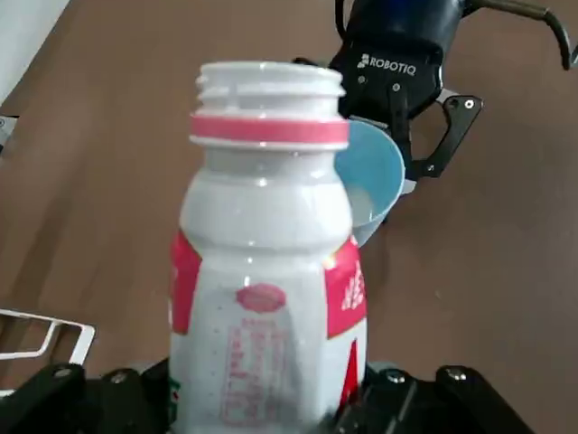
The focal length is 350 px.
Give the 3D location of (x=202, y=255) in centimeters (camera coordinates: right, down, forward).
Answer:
(-2.0, 0.8, 7.9)

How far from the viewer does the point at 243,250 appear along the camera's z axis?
7.6 centimetres

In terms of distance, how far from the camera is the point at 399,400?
3.53 inches

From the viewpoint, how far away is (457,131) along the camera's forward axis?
0.247 meters

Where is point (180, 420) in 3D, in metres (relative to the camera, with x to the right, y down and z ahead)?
(-0.029, 0.053, 0.093)

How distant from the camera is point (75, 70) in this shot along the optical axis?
381 mm

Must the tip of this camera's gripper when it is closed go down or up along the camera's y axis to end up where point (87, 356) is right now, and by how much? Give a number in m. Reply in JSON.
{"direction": "down", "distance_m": 0.050}

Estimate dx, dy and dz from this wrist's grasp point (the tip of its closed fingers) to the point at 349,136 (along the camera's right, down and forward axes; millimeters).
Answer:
(50, -110, 89)

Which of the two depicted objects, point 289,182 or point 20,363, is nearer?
point 289,182

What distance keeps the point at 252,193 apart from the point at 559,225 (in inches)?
12.21

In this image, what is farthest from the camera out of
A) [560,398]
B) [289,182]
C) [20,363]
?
[20,363]

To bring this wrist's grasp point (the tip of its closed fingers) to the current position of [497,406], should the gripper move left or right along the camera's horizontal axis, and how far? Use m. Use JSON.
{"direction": "right", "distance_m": 0.061}

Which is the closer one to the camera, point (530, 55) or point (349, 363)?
point (349, 363)

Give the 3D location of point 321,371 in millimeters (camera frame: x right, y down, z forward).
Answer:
(8, 36, 85)

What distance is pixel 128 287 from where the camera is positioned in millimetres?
281

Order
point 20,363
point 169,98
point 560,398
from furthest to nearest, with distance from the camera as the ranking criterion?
point 169,98 > point 20,363 > point 560,398

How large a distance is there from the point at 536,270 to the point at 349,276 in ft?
0.845

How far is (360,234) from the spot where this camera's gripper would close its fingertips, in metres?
0.108

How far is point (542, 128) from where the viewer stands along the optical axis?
12.73 inches

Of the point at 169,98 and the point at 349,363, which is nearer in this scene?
the point at 349,363

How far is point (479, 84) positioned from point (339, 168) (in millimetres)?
195

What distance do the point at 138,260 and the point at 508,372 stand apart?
292mm

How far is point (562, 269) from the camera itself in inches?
10.65

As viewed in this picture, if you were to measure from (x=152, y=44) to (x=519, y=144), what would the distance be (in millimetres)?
394

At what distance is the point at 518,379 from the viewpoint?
0.794 ft

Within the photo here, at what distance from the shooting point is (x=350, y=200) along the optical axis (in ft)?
0.918

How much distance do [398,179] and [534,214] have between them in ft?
0.501
